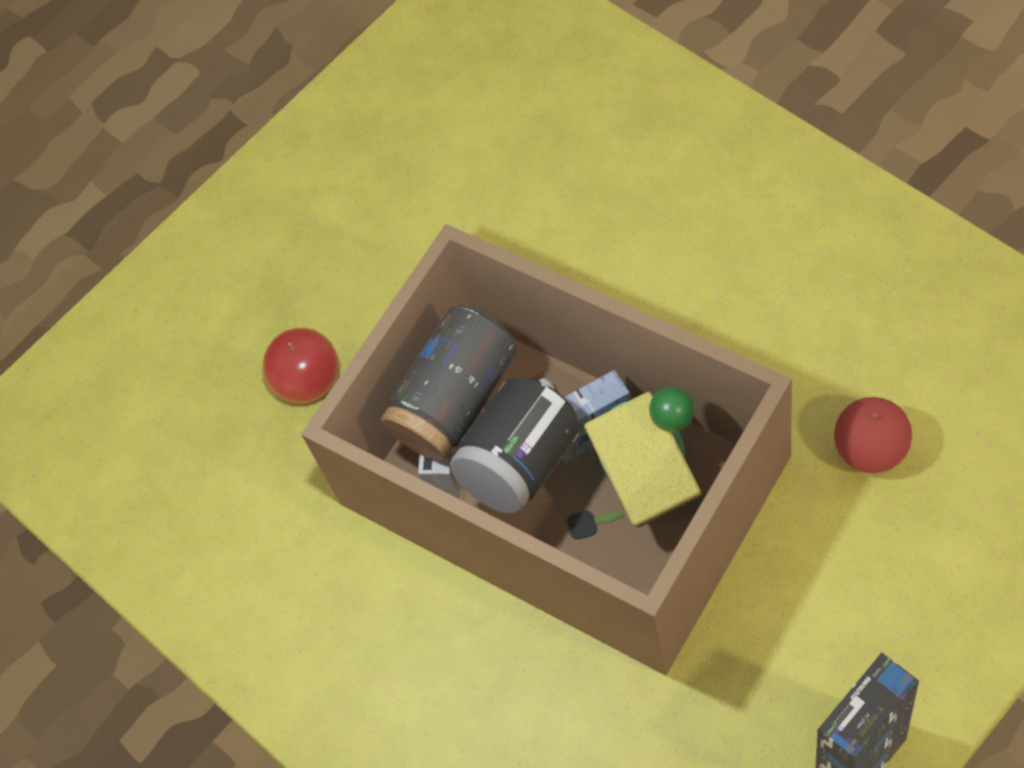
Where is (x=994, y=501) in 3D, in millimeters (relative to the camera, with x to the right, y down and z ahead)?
(469, 114, 1711)

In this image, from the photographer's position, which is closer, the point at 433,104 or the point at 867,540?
the point at 867,540

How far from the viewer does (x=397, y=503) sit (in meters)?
1.678

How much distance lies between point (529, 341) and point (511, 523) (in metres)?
0.201

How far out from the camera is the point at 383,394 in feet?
5.740

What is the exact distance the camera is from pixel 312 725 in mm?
1704

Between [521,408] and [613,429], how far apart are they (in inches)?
3.82

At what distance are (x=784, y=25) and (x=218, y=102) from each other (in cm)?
97.0

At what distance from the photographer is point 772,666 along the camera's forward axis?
5.471ft

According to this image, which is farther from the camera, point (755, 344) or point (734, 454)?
point (755, 344)

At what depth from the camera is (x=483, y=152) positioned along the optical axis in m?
1.982

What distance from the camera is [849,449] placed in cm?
170.1

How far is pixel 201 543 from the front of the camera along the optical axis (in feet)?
5.935

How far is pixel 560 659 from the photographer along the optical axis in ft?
5.576

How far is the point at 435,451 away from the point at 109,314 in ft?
1.584

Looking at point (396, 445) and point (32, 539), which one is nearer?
point (396, 445)

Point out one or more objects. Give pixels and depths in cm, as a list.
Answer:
- box (869, 719): 145.1 cm
- ball (671, 409): 163.6 cm

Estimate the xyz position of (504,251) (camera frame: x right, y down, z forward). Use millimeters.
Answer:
(-7, -129, 1718)
